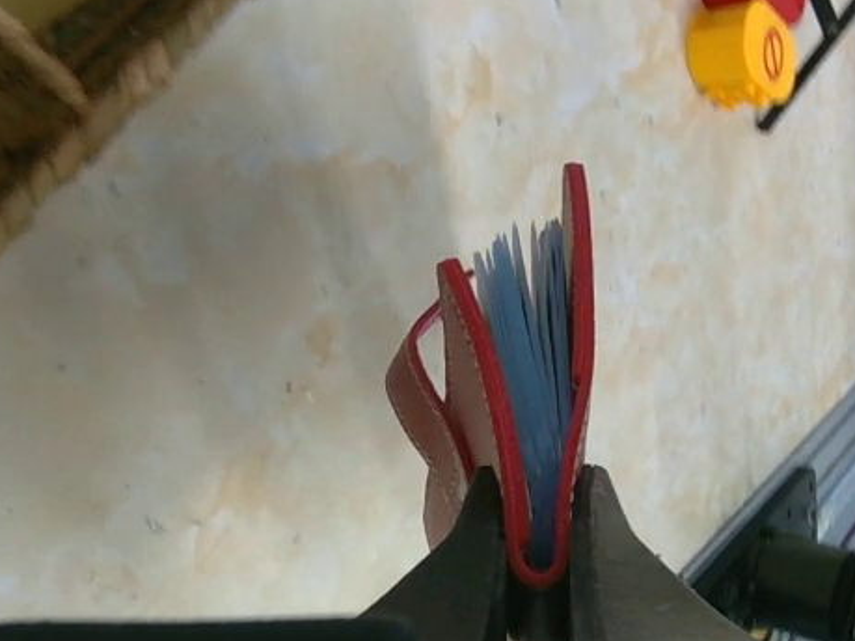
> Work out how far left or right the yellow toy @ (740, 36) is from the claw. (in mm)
right 91 mm
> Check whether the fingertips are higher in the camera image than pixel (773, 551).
yes
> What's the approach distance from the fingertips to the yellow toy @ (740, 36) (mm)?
290 mm
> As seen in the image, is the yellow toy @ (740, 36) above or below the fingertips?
above
